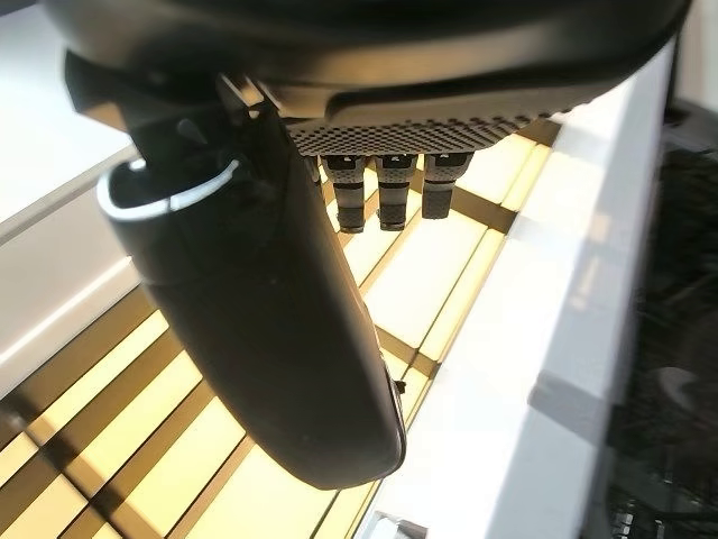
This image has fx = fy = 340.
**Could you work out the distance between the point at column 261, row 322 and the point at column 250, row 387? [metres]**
0.016 m.

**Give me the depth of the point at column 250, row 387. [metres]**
0.065 m.

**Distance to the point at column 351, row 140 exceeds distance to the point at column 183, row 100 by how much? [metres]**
0.033 m.

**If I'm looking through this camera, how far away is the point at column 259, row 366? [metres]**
0.062 m.

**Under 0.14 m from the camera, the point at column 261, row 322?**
Yes.

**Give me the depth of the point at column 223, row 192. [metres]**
0.049 m.

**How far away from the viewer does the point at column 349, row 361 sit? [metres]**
0.068 m.

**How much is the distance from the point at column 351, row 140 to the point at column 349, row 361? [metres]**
0.051 m.

